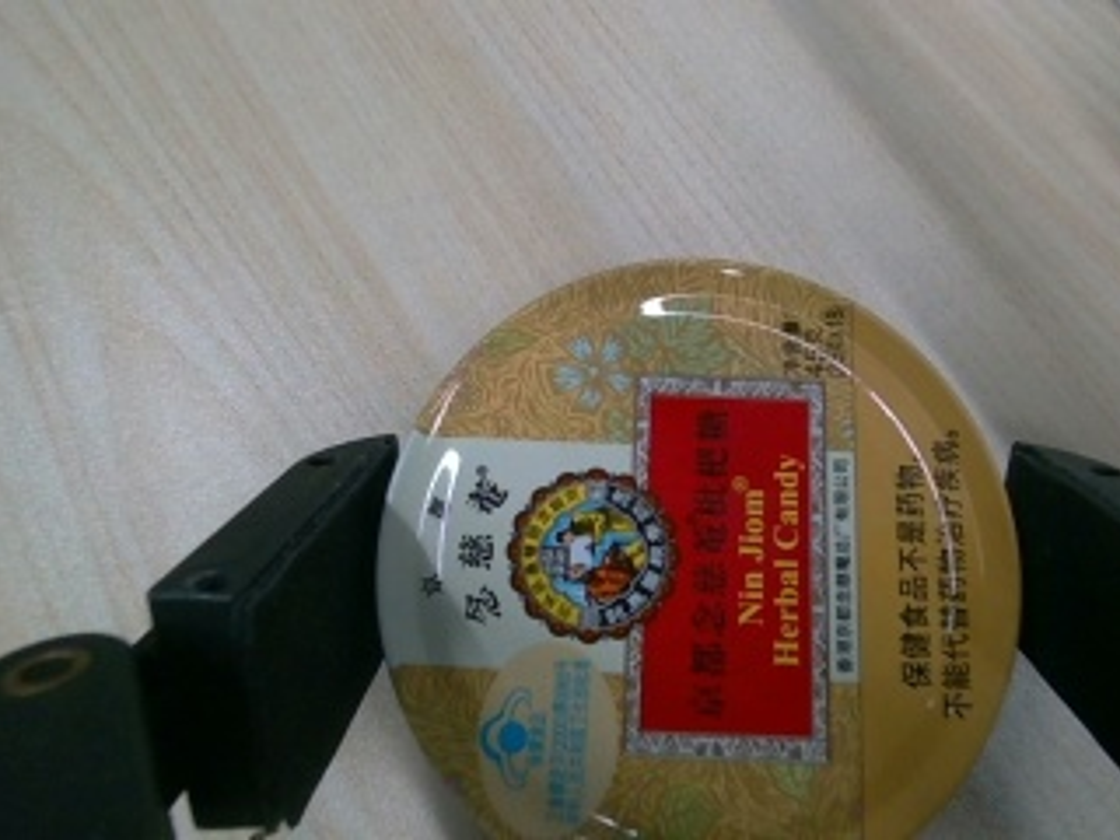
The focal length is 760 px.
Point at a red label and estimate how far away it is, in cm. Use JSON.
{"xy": [729, 635], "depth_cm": 8.0}
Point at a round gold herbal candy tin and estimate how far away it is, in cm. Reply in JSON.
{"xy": [701, 568], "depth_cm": 8.2}
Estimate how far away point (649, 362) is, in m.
0.087
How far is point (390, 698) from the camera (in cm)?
10.2
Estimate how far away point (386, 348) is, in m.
0.112
